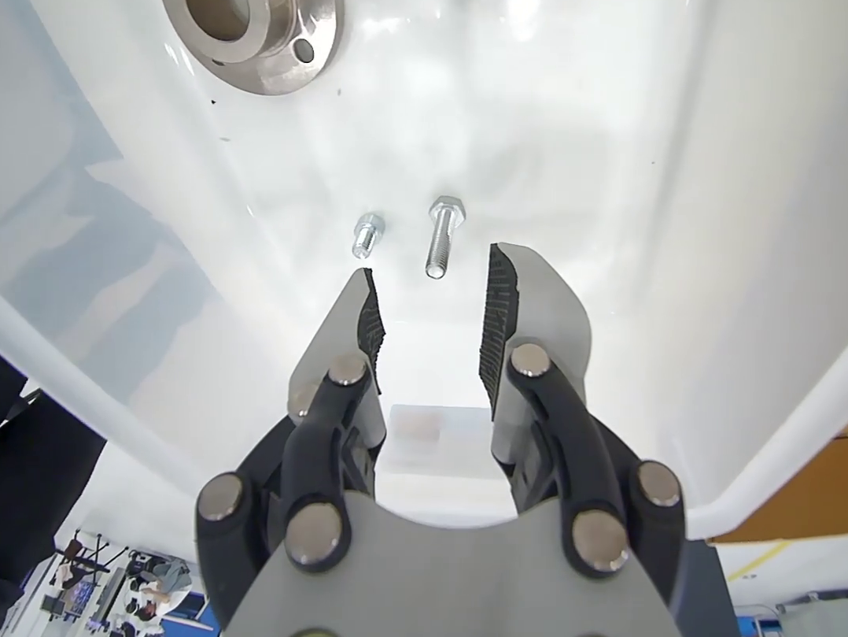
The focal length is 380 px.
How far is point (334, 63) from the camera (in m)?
0.127
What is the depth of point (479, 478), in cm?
14.5
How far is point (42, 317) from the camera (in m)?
0.092
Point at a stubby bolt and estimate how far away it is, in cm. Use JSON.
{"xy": [370, 227], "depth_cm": 16.5}
